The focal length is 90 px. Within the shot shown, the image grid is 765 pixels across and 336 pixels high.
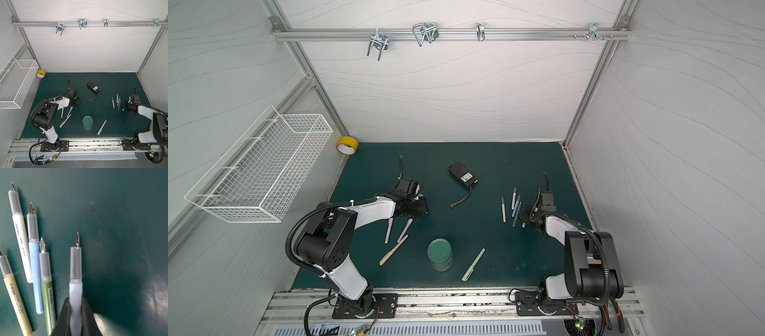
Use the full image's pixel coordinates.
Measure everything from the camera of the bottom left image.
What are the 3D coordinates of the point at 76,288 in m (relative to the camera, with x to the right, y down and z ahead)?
(-0.006, 0.029, 0.080)

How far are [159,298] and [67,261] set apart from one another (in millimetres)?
82

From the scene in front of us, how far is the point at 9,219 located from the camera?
0.126m

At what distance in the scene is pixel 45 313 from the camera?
0.346 ft

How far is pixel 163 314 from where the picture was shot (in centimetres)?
7.9

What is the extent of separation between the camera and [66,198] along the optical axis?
0.315 ft

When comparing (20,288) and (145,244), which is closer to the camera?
(145,244)

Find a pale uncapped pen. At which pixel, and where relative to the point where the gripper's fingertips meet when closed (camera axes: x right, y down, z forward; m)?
[76,270], offset (0.002, -0.033, -0.013)

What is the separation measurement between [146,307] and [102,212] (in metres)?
0.083

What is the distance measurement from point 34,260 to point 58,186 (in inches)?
3.20

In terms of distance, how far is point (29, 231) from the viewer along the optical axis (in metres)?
0.103

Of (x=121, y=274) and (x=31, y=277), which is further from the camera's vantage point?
(x=31, y=277)

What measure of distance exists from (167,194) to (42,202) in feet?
0.376

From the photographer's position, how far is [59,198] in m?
0.099

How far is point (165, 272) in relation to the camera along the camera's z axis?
76mm

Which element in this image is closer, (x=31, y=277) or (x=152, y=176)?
(x=152, y=176)

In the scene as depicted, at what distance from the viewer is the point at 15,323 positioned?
139 mm

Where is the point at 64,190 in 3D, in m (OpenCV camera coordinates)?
(-0.021, -0.061, 0.096)
